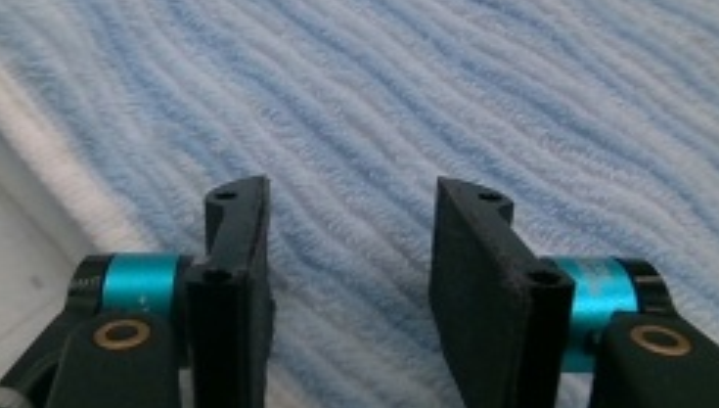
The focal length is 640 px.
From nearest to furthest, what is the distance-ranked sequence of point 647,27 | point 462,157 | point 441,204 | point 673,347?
point 673,347 < point 441,204 < point 462,157 < point 647,27

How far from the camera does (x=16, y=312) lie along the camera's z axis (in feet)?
0.337

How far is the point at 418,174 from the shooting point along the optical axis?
0.118 m

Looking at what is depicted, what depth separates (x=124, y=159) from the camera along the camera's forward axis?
10.2 centimetres

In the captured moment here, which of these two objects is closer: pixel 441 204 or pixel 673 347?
pixel 673 347

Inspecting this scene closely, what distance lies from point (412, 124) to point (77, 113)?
0.062 m

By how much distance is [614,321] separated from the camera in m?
0.076

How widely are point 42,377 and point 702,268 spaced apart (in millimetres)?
108

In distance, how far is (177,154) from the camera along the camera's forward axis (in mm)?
107

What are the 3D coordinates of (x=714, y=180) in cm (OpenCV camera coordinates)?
(7.1, -0.5, 13.6)

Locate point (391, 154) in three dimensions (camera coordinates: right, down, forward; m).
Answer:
(0.006, -0.009, 0.120)

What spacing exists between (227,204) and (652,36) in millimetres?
130

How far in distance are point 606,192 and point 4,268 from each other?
0.366 ft

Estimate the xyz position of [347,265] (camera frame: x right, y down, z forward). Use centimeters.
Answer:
(-0.2, 1.0, 10.2)

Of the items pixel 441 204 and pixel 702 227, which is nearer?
pixel 441 204

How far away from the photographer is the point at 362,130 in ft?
0.400

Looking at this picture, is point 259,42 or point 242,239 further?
point 259,42

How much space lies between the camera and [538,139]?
0.134 m

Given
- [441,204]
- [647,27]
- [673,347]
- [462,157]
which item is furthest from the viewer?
[647,27]

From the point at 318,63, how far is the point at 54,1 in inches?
2.17

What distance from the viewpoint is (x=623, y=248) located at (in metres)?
0.118

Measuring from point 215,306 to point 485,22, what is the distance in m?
0.113

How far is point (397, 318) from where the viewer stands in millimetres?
99
